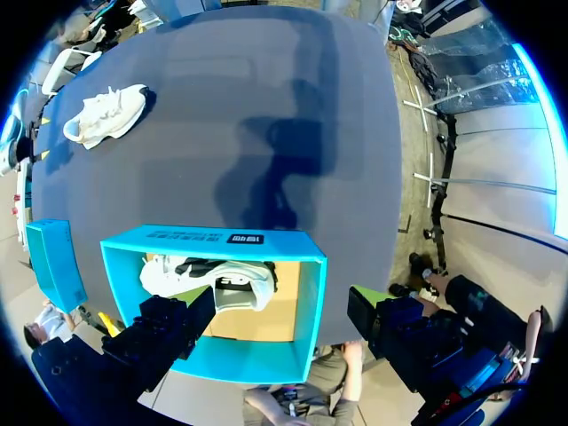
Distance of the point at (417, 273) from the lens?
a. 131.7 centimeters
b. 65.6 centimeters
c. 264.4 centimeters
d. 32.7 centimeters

a

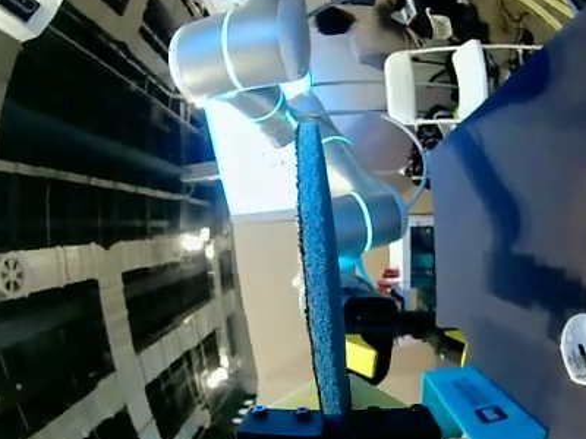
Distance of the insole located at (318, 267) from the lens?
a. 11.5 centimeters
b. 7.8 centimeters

b

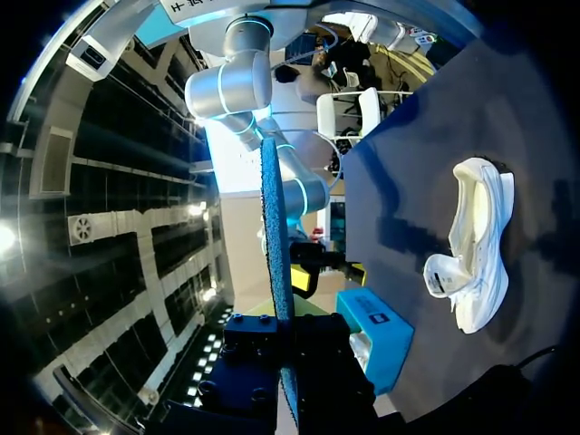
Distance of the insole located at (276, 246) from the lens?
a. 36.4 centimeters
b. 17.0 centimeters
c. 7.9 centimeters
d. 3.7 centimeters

c

